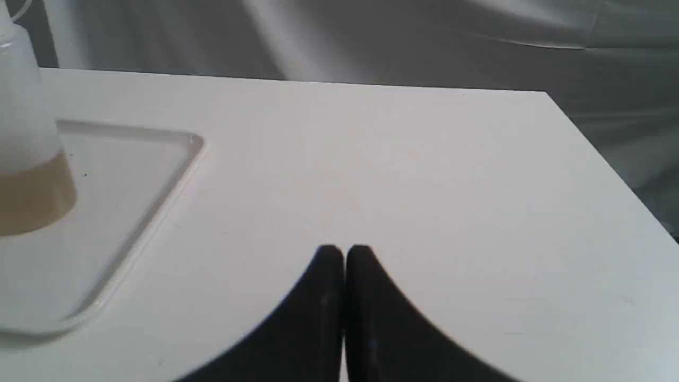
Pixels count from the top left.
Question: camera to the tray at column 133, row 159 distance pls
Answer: 18.1 inches.

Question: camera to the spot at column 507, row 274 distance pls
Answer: 14.8 inches.

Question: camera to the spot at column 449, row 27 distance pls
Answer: 34.4 inches.

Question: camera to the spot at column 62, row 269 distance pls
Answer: 13.2 inches.

